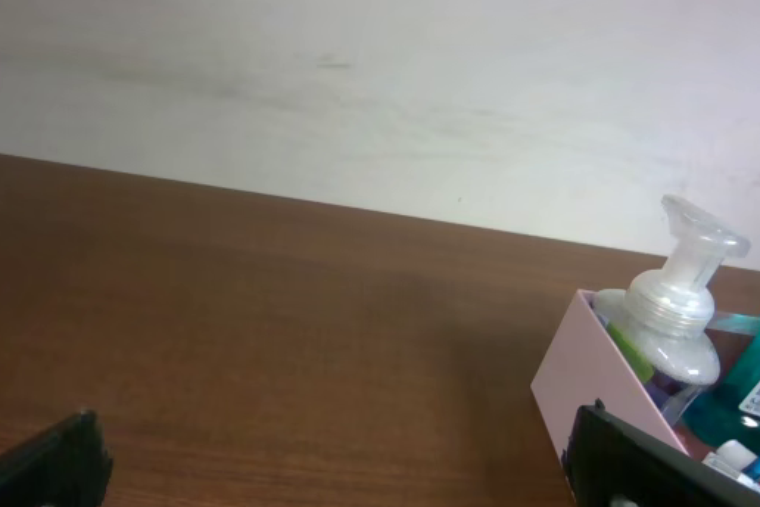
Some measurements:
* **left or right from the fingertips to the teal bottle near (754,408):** right
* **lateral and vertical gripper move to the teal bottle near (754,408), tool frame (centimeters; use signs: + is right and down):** [28.0, 15.6]
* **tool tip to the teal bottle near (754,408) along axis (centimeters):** 17.5
